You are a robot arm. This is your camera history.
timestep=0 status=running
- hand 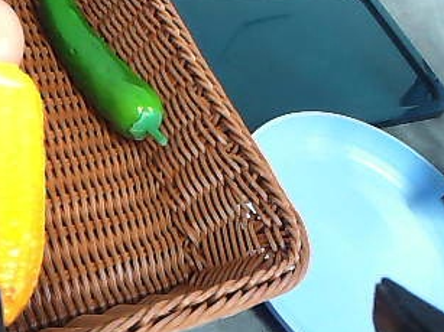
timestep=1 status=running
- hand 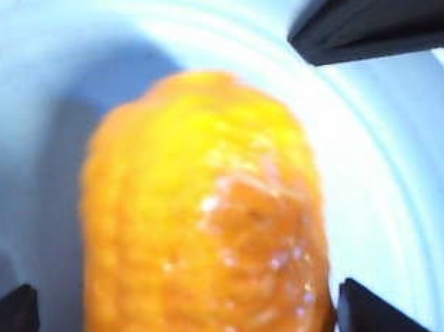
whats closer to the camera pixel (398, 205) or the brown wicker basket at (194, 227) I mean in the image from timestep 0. the brown wicker basket at (194, 227)
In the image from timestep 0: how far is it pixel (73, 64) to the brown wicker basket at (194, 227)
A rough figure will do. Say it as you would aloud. thirteen centimetres
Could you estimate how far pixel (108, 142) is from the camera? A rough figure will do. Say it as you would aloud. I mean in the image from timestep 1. twelve centimetres
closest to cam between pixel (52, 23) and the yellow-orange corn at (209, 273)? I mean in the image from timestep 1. the yellow-orange corn at (209, 273)
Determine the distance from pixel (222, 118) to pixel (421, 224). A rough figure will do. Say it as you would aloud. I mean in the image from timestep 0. twenty centimetres
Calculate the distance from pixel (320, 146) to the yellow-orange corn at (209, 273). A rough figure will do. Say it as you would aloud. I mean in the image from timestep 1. seven centimetres
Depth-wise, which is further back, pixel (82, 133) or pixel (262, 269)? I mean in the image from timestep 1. pixel (82, 133)
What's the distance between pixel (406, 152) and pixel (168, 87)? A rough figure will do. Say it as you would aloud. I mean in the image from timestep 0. twenty centimetres
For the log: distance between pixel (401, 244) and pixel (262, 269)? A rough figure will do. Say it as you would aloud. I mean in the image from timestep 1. seven centimetres
